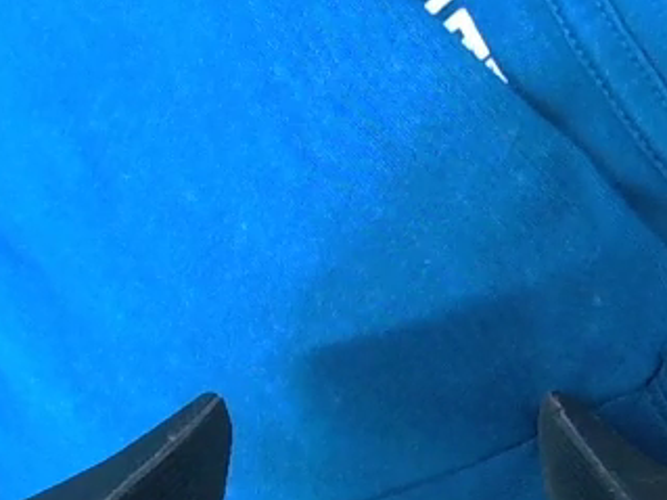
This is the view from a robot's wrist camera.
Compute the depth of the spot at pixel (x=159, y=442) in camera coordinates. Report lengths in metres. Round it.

0.12

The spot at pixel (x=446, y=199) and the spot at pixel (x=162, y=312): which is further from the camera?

spot at pixel (x=162, y=312)

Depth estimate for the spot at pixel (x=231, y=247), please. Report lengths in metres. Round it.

0.17

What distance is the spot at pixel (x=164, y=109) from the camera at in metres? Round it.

0.17

